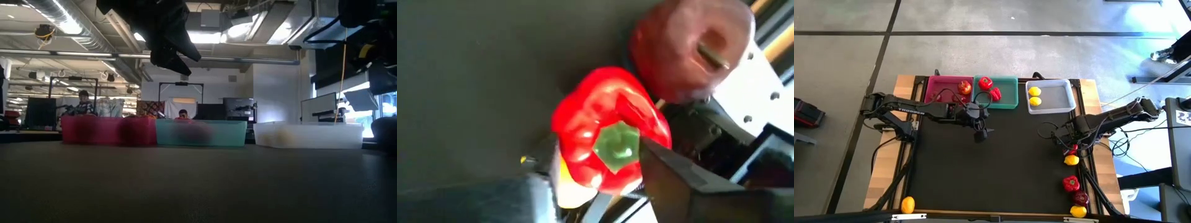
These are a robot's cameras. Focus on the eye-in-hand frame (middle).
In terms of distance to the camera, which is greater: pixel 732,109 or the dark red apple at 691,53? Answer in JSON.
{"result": "pixel 732,109"}

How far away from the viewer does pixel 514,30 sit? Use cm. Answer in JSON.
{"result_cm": 15.6}

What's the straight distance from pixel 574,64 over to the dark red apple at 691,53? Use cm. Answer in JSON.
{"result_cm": 9.2}

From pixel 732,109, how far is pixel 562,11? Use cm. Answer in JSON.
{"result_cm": 17.0}

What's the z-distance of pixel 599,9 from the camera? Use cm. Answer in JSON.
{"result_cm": 15.5}

